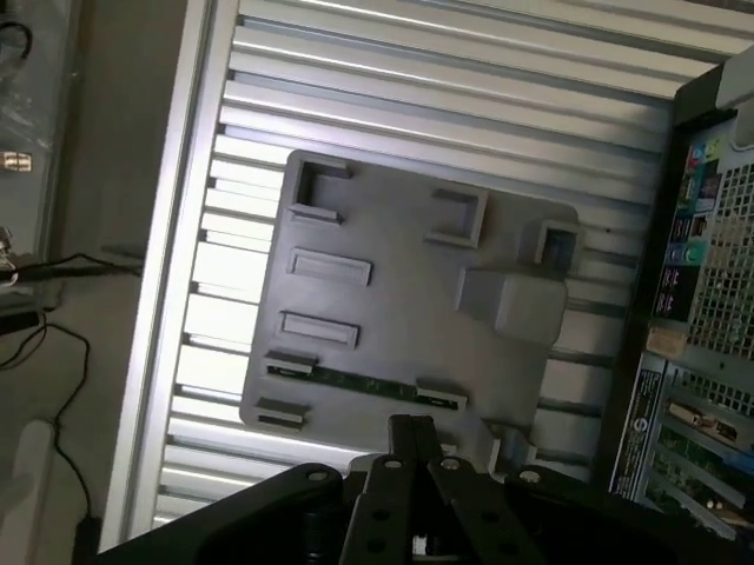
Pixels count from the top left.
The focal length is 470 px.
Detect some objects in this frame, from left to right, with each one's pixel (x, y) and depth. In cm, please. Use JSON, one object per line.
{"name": "gray plastic tray", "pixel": [388, 292], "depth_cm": 34.0}
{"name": "green RAM module", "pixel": [398, 391], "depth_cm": 33.4}
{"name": "open computer case", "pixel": [678, 431], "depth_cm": 30.0}

